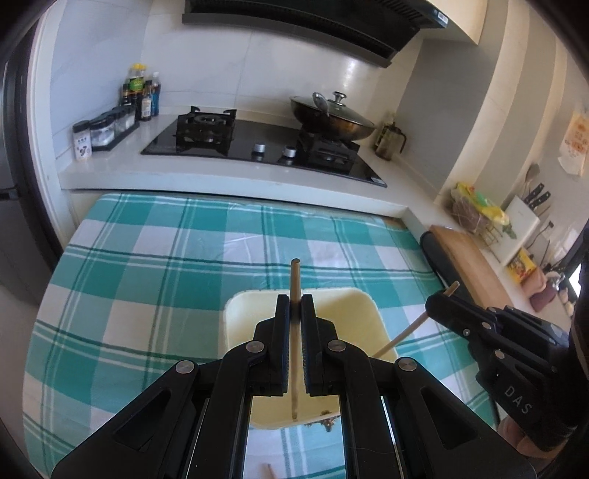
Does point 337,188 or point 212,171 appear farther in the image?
point 337,188

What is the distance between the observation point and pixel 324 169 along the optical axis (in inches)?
24.97

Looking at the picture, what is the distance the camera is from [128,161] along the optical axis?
0.435 m

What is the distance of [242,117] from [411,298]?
0.935m

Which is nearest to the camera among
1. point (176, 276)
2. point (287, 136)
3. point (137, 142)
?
point (176, 276)

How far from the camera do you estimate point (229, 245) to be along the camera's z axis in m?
0.410

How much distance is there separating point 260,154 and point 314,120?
0.205 m

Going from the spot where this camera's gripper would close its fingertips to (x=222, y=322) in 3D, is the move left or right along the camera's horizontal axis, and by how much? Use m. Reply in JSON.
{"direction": "left", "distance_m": 0.100}

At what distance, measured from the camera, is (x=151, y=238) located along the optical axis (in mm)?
367

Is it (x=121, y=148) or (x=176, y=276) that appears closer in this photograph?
(x=176, y=276)

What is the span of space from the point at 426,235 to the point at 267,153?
49.7cm

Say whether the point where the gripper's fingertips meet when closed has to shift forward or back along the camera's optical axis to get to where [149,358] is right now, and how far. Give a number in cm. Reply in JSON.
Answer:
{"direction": "forward", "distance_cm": 9.6}

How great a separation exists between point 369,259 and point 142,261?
457 millimetres

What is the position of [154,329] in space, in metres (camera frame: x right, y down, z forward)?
(-0.192, 0.118, 0.258)

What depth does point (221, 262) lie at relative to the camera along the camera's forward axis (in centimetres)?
37.7

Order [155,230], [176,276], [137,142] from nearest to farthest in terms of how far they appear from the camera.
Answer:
[176,276]
[155,230]
[137,142]

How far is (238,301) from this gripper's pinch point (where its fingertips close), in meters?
0.087

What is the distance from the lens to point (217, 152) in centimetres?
55.4

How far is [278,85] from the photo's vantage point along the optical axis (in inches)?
31.70

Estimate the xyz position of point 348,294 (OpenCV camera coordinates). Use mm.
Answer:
(63, 56, 243)

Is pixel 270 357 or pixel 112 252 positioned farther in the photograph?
pixel 112 252

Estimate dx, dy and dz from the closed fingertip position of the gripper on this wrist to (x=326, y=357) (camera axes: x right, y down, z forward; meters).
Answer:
(0.012, 0.005, -0.058)

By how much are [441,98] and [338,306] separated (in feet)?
3.205

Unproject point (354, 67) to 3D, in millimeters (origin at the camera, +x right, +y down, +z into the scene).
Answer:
(281, -802, 773)

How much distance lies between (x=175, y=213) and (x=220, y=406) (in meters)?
0.457

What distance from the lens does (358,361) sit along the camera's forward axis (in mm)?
68

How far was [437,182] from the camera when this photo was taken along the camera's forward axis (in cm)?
73.7
